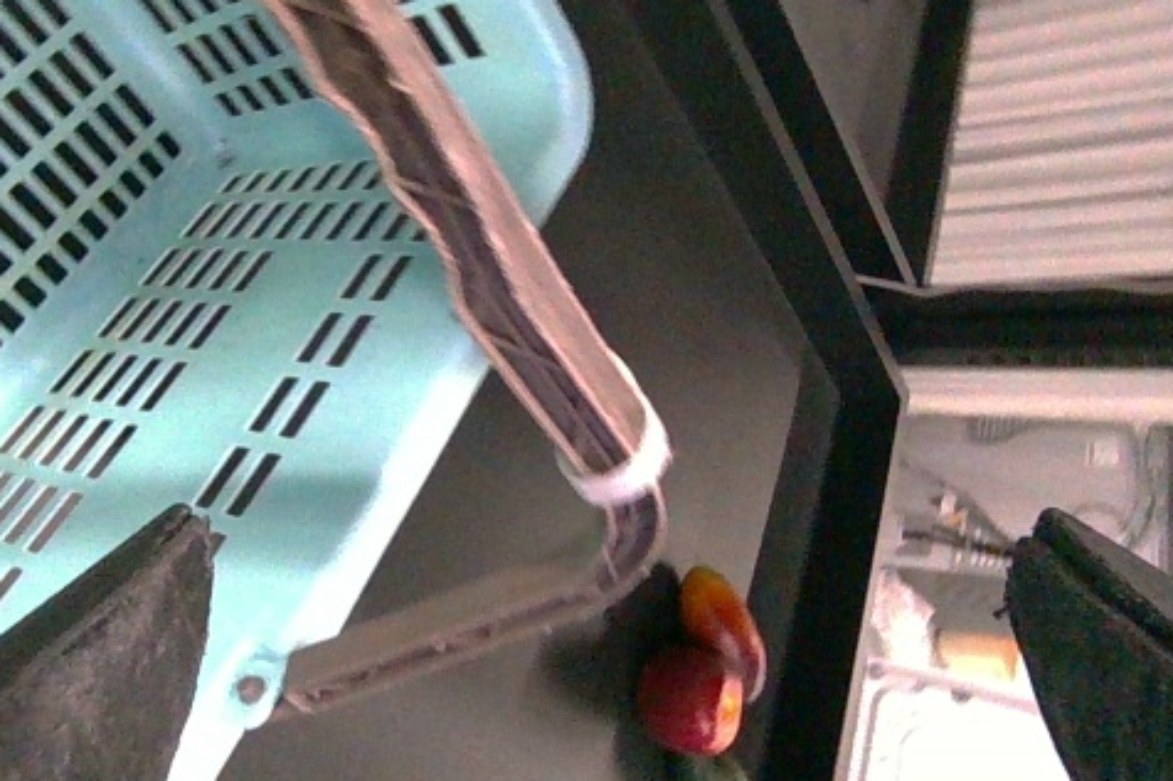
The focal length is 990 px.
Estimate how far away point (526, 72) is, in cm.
41.2
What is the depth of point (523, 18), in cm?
39.2
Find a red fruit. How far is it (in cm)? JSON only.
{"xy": [691, 693], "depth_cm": 72.8}
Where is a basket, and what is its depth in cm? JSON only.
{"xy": [77, 279], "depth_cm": 42.0}
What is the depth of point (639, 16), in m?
0.787
